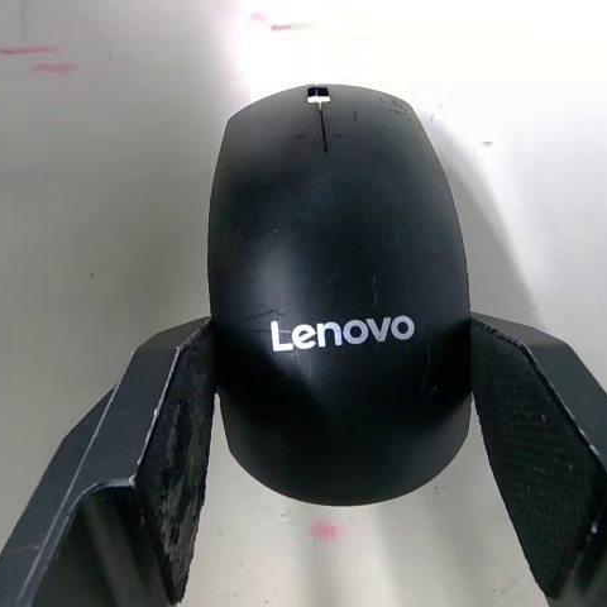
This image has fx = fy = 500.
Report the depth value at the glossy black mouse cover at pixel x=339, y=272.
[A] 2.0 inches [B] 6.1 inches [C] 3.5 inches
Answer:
C
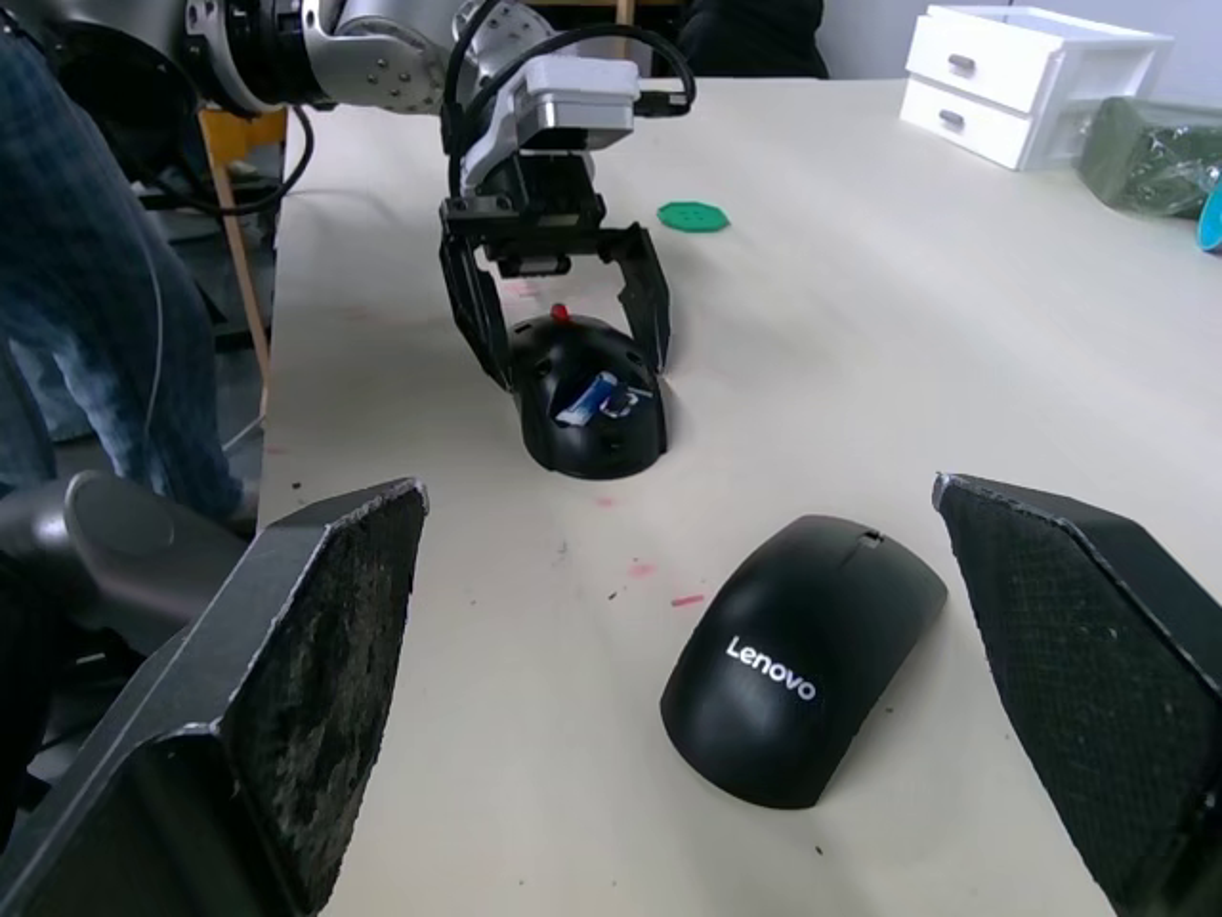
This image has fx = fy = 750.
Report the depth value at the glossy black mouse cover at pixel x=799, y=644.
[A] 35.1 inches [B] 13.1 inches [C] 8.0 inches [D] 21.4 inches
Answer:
C
